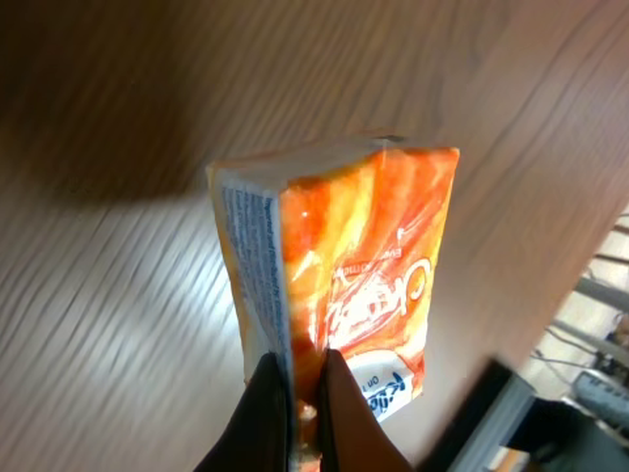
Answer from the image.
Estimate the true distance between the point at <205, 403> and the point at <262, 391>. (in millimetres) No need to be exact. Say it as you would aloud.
one hundred thirty millimetres

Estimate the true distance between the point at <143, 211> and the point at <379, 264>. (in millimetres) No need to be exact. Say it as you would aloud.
ninety millimetres

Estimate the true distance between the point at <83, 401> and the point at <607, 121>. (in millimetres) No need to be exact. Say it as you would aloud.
three hundred seventy-six millimetres

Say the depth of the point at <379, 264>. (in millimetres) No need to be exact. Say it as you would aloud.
one hundred millimetres

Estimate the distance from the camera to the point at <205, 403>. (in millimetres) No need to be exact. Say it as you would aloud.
one hundred ninety-two millimetres

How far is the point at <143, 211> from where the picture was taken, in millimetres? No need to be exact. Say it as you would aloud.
one hundred forty-seven millimetres

